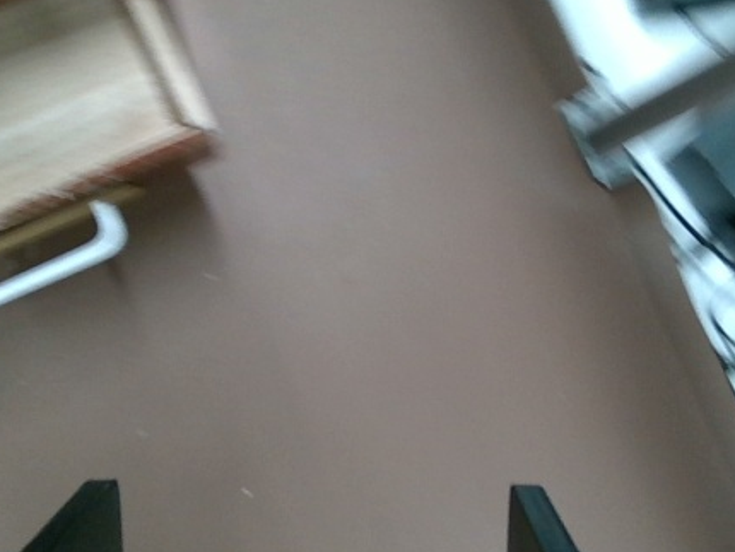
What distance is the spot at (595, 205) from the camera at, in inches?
25.2 in
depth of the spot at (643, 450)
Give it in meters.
0.634 m
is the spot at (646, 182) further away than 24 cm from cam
yep
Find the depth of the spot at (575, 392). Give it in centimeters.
62.6 cm
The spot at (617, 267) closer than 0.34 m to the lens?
nope
